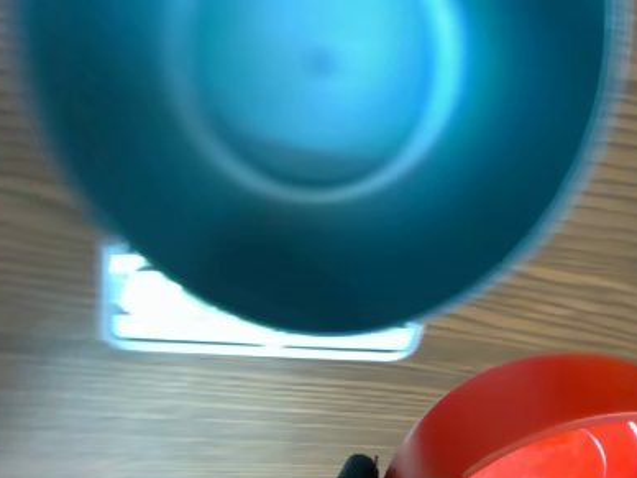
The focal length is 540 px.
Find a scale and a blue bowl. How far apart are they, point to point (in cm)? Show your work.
Scale: at (158, 319), depth ≈ 24.3 cm
Blue bowl: at (329, 151), depth ≈ 21.9 cm
Gap across the image ≈ 10.7 cm
Depth gap = 24.3 − 21.9 = 2.4 cm
Total distance = √(gap across the image² + depth gap²) = √(10.7² + 2.4²) = 11.0 cm
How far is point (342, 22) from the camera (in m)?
0.20
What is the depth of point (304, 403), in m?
0.30
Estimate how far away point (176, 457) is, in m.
0.29
